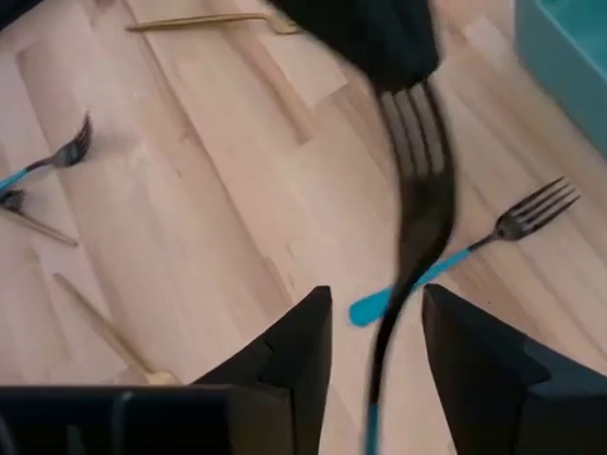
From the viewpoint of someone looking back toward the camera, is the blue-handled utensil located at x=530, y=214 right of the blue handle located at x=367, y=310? no
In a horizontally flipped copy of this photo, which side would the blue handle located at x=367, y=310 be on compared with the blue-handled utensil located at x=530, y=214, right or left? right
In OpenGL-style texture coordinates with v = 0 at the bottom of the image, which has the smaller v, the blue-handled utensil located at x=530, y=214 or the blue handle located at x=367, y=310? the blue handle
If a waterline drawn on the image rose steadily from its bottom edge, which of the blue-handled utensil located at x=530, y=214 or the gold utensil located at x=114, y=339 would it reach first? the gold utensil
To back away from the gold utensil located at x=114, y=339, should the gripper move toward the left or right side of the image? right
